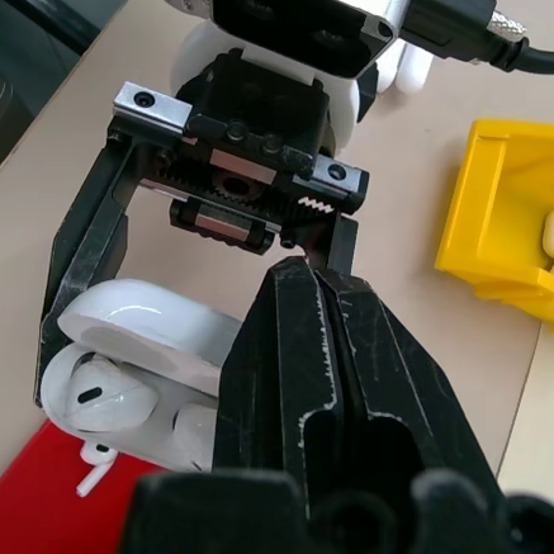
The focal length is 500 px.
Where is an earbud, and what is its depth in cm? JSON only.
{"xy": [107, 401], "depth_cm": 10.4}
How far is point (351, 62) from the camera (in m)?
0.128
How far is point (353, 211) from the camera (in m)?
0.149
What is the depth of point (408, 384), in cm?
6.4
